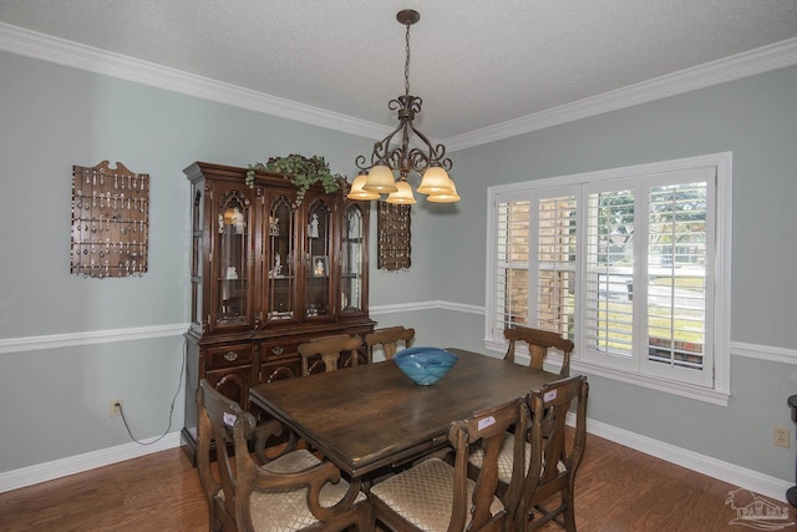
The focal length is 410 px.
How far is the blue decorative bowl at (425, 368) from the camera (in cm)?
227.3
